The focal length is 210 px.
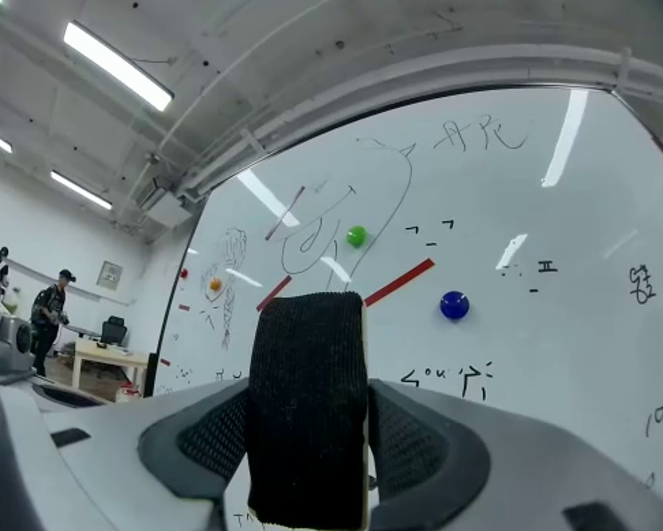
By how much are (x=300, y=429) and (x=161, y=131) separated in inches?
124.94

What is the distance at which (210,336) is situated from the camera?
0.346 metres

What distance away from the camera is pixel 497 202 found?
0.729 feet

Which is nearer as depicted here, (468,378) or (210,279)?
(468,378)

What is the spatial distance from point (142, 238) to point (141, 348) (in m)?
2.660

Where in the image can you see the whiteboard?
[554, 273]

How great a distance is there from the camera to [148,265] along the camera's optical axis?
354.3 cm

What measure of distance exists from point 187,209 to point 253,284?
123.00 inches

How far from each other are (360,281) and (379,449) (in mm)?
197

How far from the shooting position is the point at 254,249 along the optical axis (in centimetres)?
38.8

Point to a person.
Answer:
(51, 309)

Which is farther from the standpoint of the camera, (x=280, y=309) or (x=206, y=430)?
(x=280, y=309)

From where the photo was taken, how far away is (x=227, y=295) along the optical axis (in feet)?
1.211

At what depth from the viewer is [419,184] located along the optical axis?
28.3cm

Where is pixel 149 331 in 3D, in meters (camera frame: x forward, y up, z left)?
(2.443, -1.009, 2.866)

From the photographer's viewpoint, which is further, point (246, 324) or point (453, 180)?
point (246, 324)

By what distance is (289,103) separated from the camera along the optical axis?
1651 mm

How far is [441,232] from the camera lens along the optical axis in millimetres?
242

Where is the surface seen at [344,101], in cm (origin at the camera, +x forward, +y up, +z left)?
(125.2, 114.8, -11.2)
